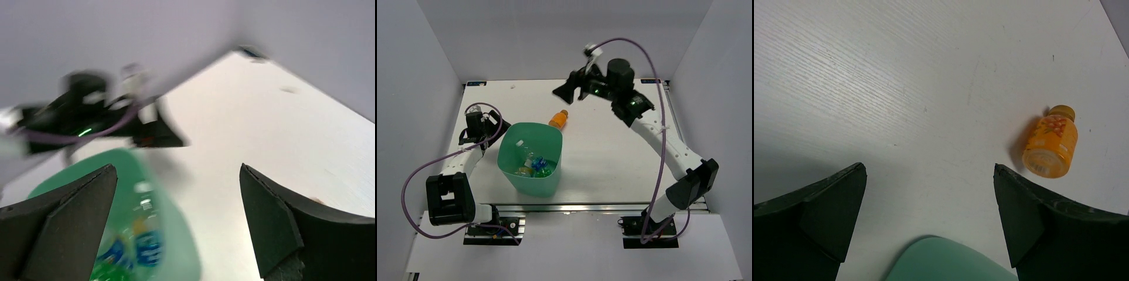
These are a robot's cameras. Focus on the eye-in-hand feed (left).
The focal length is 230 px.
* **the bottles located at x=146, y=246 / the point at x=35, y=58 distance:** 52.3 centimeters
* **camera distance the point at x=35, y=58 minus the bottles located at x=146, y=246:** 14.8 centimeters
* **Distance (the point at x=235, y=120, the point at x=250, y=37):** 28.0 centimeters
* **the point at x=148, y=133 depth:** 44.9 centimeters
* **distance camera to the point at x=235, y=120:** 63.7 centimeters
